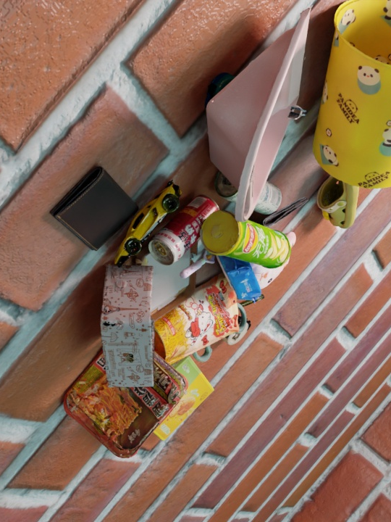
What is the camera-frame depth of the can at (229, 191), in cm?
115.2
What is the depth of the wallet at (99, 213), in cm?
95.0
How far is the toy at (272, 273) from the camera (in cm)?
136.8
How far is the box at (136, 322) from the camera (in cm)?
110.4
